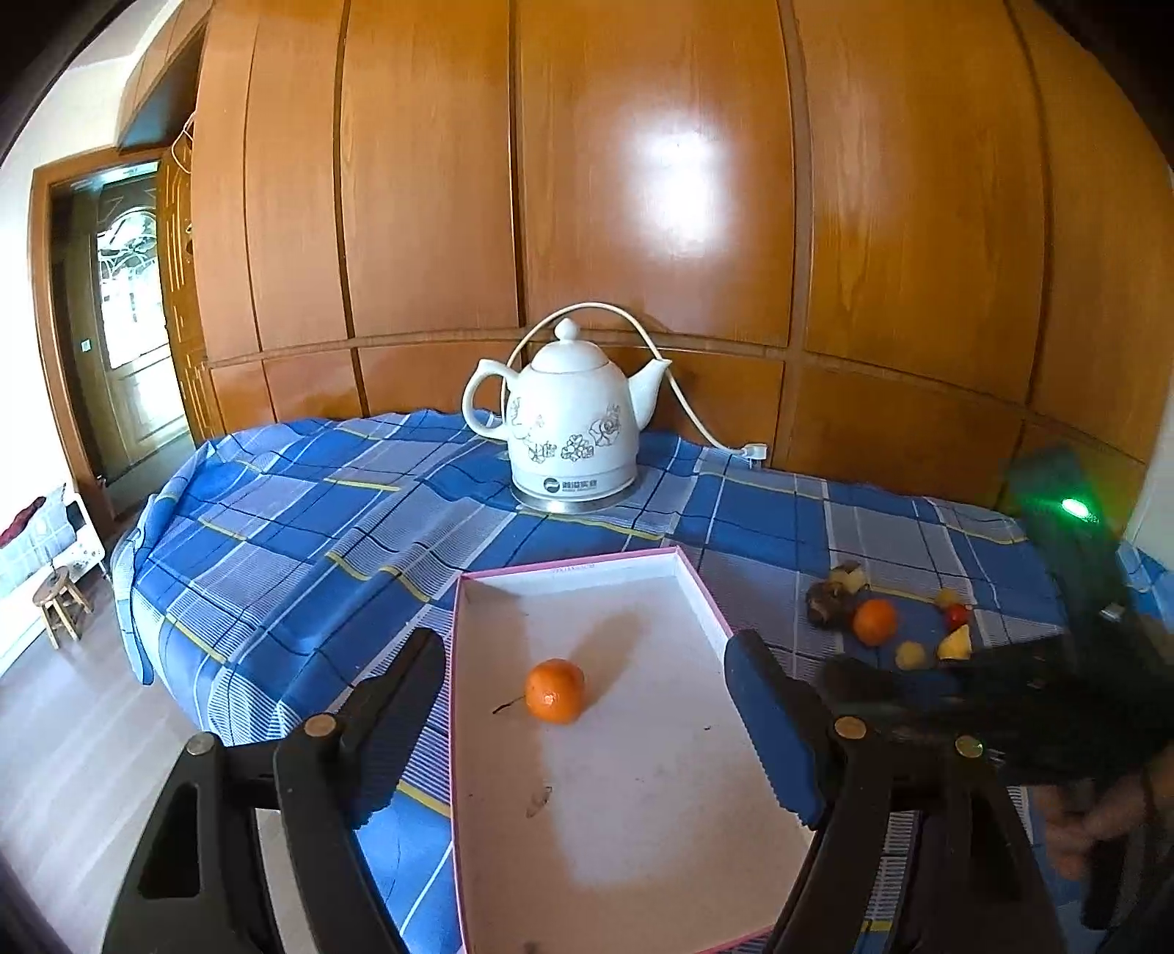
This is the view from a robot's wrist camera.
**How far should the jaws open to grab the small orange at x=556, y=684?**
3.5 centimetres.

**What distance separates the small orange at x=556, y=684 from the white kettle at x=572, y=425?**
27.0 centimetres.

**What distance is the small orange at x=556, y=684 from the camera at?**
25.2 centimetres.

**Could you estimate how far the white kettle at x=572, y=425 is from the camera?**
44.7 centimetres.

